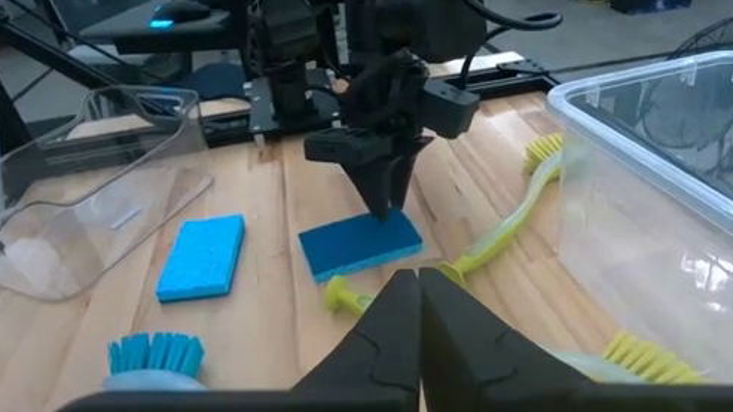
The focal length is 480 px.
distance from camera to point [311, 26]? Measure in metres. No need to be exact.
0.60 metres or so.
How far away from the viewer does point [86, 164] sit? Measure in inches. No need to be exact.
Estimated at 26 inches.
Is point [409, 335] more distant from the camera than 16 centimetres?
no
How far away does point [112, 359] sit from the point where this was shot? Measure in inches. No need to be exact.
About 13 inches.
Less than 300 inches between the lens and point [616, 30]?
yes
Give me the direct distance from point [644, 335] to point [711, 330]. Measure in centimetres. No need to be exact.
Around 6 centimetres.
